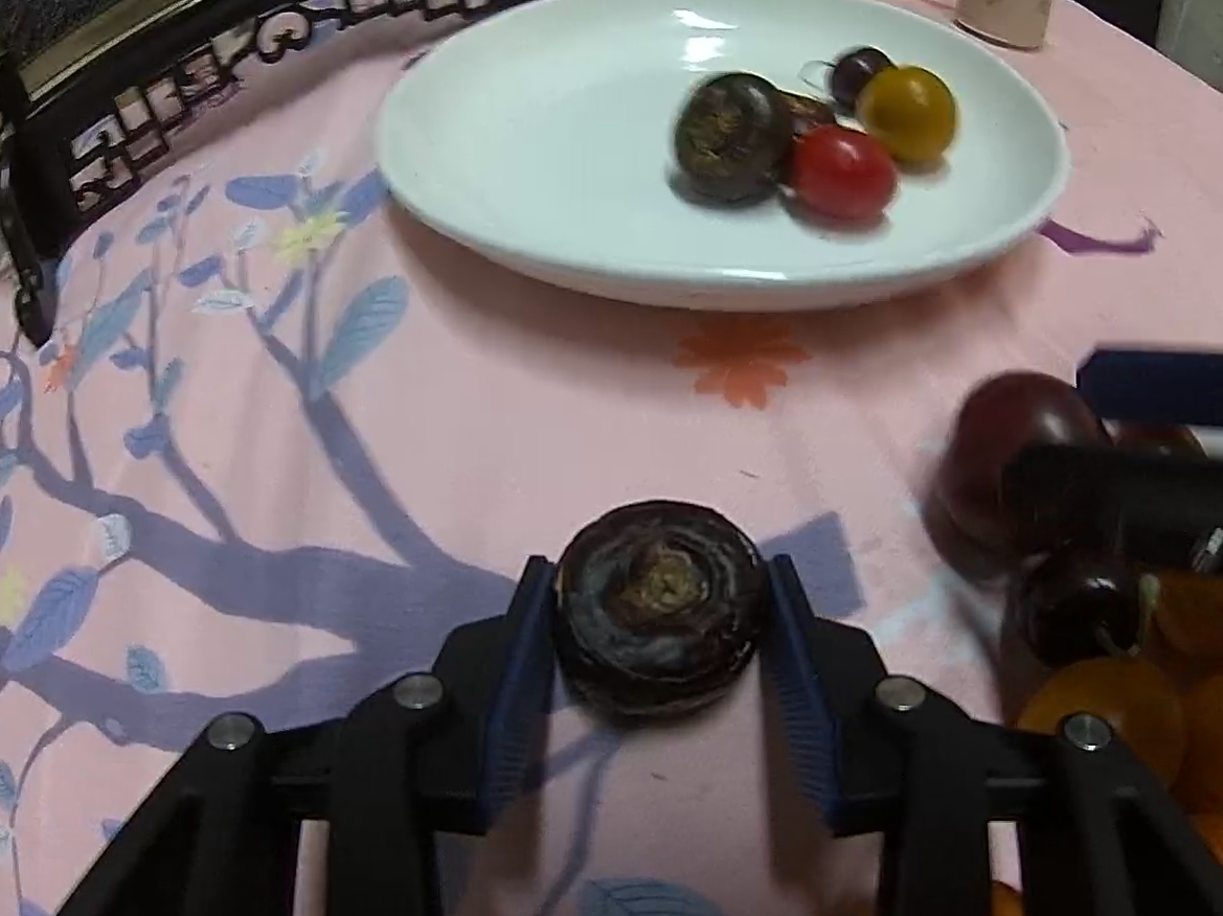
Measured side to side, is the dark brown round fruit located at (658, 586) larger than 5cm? no
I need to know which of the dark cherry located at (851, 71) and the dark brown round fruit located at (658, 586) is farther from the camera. the dark cherry
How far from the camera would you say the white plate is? approx. 23.9cm
